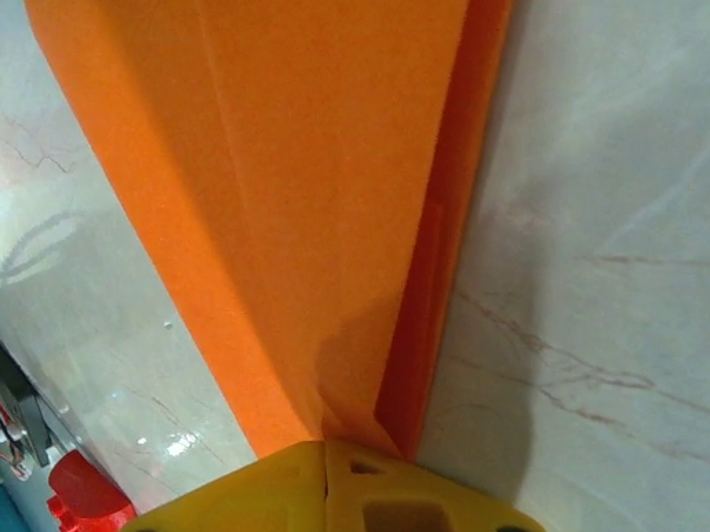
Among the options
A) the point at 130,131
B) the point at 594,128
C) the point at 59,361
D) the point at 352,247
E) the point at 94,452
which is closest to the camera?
the point at 594,128

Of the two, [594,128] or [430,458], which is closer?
[594,128]

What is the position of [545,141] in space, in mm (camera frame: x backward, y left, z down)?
(-49, -17, -11)

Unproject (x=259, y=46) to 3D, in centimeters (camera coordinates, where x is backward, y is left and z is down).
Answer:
(-6.6, 1.2, -2.7)

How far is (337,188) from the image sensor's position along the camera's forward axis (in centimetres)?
6.7

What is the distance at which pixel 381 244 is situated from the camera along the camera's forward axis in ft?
0.22

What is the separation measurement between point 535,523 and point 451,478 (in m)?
0.01

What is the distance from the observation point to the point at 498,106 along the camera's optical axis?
2.00 inches

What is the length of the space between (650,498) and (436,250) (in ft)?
0.11

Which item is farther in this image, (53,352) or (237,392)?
(53,352)

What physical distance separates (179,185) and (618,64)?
69 mm

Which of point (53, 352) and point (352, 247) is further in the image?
point (53, 352)

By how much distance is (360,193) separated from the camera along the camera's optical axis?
6.5cm

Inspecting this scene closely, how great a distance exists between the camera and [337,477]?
7.6 centimetres

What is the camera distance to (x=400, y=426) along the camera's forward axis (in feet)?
0.25

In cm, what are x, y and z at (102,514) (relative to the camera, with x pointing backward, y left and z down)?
(-21.7, 10.5, 10.4)

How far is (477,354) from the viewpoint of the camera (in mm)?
64

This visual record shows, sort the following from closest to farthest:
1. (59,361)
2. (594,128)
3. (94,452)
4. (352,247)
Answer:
(594,128), (352,247), (59,361), (94,452)

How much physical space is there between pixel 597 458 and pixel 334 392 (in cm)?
3.7

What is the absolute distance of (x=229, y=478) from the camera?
0.08 meters

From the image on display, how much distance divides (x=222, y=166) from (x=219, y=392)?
0.06 metres

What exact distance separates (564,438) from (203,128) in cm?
6.4

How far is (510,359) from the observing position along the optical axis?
61 millimetres
